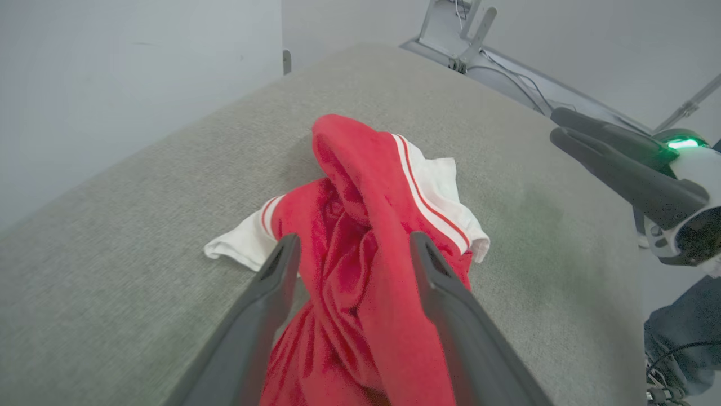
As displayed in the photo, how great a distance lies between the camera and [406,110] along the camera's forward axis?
366 mm

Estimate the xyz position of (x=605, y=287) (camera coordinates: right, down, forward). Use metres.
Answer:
(0.236, 0.088, 0.254)

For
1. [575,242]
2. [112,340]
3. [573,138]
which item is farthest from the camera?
[575,242]

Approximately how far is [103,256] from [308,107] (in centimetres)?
24.2

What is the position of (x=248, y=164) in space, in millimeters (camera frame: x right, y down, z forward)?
(-104, -29, 261)

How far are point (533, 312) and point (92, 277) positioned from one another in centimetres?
32.3

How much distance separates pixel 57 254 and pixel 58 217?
1.40 inches

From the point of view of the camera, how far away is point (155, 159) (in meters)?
0.252

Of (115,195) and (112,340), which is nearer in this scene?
(112,340)

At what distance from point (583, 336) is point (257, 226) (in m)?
0.278

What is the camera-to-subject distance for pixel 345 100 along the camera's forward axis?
1.177 ft

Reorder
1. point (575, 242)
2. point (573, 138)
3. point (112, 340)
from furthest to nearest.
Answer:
point (575, 242)
point (573, 138)
point (112, 340)

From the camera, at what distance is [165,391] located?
145 mm

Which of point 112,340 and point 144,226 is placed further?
point 144,226

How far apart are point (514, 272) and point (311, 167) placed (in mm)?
205

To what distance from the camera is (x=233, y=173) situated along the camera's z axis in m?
0.252

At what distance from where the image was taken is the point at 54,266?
178mm

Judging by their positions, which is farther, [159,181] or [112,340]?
[159,181]

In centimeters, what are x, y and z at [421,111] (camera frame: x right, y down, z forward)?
(8.3, -11.0, 36.8)

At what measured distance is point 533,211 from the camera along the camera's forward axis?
28.6 centimetres

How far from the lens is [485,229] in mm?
255

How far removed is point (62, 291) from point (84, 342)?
0.141 ft

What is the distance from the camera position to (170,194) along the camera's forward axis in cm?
22.8
